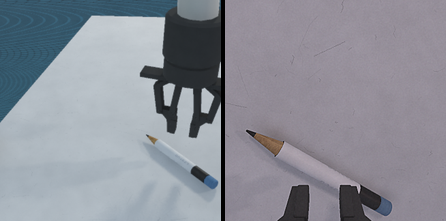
the surface at <424, 15> depth (from camera) - 4 inches
more distant of the surface at <343, 115> / the surface at <440, 192> - the surface at <440, 192>
depth of the marker at <321, 171> - 6 inches
the surface at <422, 60> depth from viewpoint - 5 inches
the surface at <434, 17> depth (from camera) - 4 inches
the surface at <288, 6> distance to camera - 4 inches
